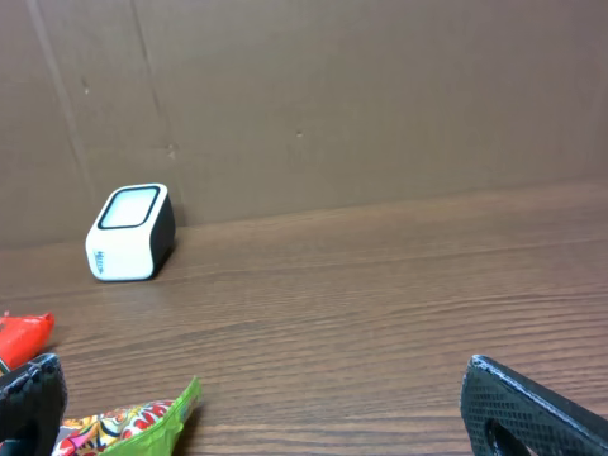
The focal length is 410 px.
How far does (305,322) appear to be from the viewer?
0.399m

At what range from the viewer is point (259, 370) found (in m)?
0.348

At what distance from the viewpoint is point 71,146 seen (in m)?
0.587

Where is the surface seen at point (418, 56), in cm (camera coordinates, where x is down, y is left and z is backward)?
(-22.6, -14.9, -55.6)

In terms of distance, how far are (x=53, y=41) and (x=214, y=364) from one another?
49.1 centimetres

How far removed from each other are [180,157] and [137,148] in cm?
6.6

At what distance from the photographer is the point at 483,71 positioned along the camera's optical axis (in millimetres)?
566

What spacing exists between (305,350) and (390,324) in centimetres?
8.2

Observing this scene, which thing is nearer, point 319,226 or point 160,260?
point 160,260

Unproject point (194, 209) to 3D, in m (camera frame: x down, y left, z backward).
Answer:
(-0.029, 0.173, -0.634)

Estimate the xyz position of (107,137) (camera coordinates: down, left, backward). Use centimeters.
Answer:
(-13.5, 29.4, -58.3)

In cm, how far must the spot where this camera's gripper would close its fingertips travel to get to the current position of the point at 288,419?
23.3

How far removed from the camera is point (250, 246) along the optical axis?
554 mm

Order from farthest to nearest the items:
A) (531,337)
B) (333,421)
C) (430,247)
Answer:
(430,247) → (531,337) → (333,421)

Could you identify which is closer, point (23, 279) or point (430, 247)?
point (430, 247)

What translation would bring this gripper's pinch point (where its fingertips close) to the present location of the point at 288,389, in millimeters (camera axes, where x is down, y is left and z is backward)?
(94, 3, -233)

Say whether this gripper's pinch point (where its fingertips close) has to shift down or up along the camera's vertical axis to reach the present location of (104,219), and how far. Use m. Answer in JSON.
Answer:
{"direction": "up", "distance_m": 0.045}

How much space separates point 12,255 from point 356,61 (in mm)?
603

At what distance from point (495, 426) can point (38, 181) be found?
703 millimetres

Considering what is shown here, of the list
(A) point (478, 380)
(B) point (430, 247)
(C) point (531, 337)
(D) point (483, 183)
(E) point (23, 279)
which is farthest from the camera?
(D) point (483, 183)

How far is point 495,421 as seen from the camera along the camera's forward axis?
8.6 centimetres

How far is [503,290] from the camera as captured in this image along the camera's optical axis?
41.4 cm

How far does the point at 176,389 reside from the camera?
1.102 feet

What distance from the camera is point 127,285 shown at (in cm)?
49.5

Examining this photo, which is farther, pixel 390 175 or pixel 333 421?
pixel 390 175

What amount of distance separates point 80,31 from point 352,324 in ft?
1.693

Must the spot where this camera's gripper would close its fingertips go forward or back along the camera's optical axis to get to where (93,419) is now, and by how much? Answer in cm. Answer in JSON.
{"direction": "forward", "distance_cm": 14.1}
